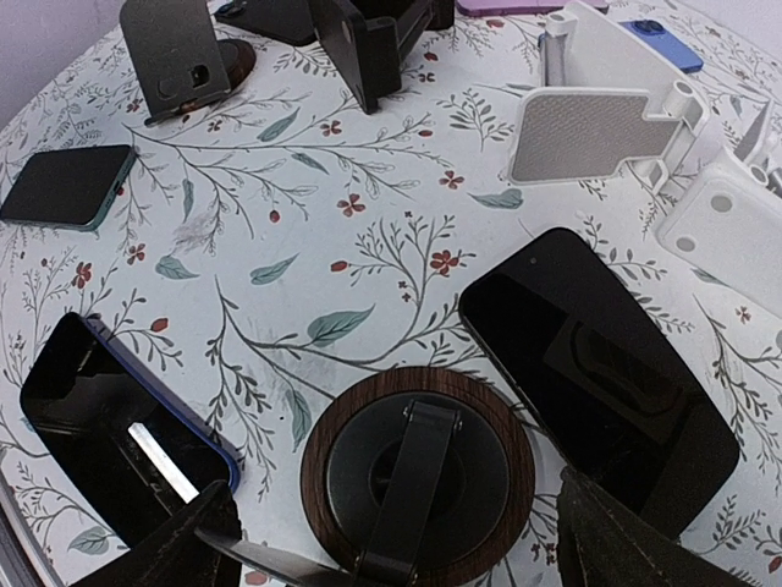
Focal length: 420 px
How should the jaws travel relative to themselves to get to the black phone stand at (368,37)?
left: 1.3 centimeters / up: 12.6 centimeters / forward: 16.7 centimeters
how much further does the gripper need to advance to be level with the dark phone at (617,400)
approx. 5.6 centimeters
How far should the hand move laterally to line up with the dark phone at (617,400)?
right: 9.3 centimeters
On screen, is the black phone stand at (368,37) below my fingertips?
no
